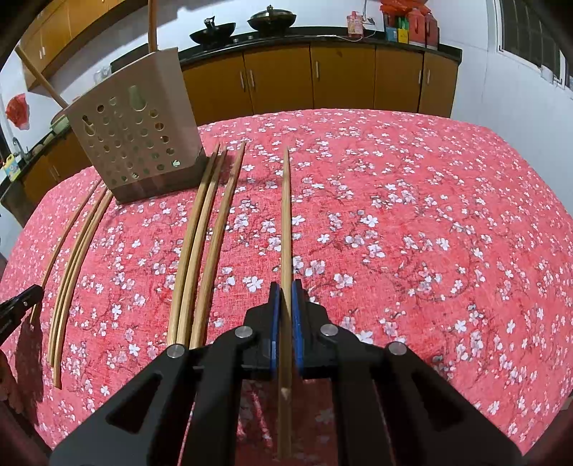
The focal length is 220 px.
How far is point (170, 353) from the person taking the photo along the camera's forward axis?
62mm

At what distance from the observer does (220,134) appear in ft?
0.959

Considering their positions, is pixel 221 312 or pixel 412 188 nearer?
pixel 221 312

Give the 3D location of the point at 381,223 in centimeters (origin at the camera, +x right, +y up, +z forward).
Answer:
(7.2, 0.7, 15.7)

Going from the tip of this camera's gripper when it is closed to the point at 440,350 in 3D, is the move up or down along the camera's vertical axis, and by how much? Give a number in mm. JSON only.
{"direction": "down", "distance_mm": 31}

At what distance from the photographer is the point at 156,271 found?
0.148 metres

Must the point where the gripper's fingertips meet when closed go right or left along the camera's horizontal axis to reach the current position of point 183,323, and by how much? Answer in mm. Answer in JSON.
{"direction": "left", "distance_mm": 65}

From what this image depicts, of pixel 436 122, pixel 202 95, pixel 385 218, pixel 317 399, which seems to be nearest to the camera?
pixel 317 399

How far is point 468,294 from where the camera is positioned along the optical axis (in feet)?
0.354

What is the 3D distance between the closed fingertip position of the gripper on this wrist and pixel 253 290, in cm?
2.2

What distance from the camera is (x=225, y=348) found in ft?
0.223

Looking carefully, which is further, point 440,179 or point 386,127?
point 386,127

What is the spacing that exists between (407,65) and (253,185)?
5.064ft

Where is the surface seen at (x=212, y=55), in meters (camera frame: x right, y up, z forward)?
(-0.413, 0.993, 0.886)

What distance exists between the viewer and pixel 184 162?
7.66 inches

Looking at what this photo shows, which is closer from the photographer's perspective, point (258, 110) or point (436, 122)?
point (436, 122)

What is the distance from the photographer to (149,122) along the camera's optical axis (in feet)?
0.501

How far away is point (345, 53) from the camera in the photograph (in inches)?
37.33

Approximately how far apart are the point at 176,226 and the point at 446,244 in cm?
22.3

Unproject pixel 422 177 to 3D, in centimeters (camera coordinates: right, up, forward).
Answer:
(14.0, 5.7, 19.2)

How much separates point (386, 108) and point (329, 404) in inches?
64.13

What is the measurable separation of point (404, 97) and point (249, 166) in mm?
1539

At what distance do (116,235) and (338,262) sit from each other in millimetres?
215

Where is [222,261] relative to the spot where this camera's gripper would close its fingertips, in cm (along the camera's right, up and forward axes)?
(-4.5, 1.6, 2.0)

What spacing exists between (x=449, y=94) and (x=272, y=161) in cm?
182.6

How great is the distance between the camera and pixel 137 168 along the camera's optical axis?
188 millimetres

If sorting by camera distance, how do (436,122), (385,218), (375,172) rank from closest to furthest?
(385,218) < (375,172) < (436,122)
